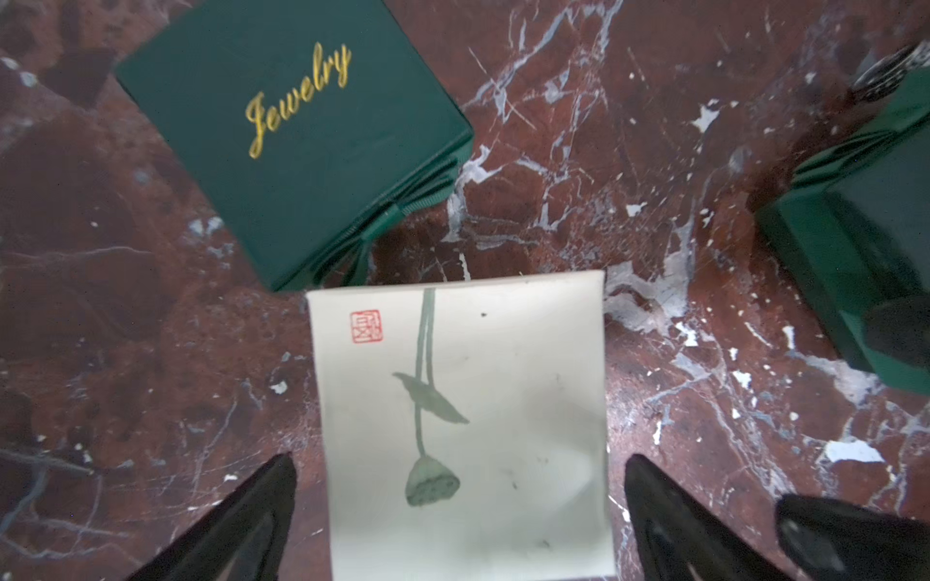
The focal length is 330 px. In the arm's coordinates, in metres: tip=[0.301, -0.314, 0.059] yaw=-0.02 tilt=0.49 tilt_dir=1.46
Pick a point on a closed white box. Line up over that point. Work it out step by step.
Closed white box: at (504, 403)
Where the gripper would land: (463, 470)
Gap right in the image ~ 0.013 m
Gap up in the image ~ 0.018 m
Image right, in the arm's axes = (cos(yaw), sin(yaw)) = (cos(-0.02), sin(-0.02)) = (1.000, -0.020)
Image up, in the arm's axes = (-sin(yaw), cos(yaw)) = (0.020, 1.000)
Move = gap right * image right + gap up * image up = 0.013 * (1.000, -0.020) + 0.018 * (0.020, 1.000) = (0.013, 0.018) m
New position = tip + move = (0.301, -0.314) + (0.013, 0.018) = (0.314, -0.296) m
Length of the move = sqrt(0.013**2 + 0.018**2) = 0.022 m
Lined up before moving (within 0.02 m)? 0.022 >= 0.02, so no
